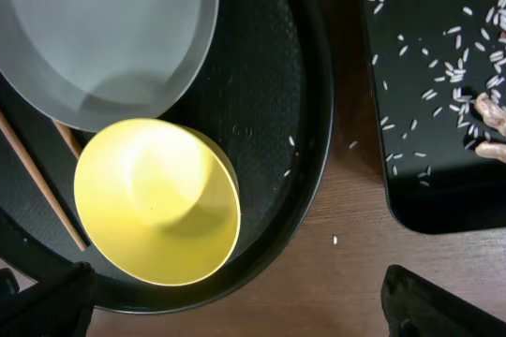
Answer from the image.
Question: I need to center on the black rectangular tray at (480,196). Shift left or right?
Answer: Right

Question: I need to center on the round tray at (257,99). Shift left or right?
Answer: Right

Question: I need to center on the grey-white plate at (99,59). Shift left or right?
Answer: Left

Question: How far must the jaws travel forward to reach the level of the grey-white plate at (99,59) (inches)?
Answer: About 6.7 in

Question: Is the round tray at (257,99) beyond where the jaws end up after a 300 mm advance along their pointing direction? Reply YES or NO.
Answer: NO

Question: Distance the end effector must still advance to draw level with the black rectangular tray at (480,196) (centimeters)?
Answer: About 9.8 cm

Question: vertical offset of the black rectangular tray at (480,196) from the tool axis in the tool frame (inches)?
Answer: Down by 1.0 in

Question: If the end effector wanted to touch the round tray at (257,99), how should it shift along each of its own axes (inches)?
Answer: Right by 0.5 in / up by 1.0 in / forward by 5.5 in

